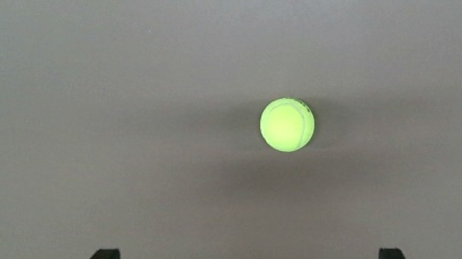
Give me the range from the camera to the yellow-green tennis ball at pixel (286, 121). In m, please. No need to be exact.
0.49 m, roughly.

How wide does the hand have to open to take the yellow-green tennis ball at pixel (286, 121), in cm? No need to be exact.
Approximately 6 cm.

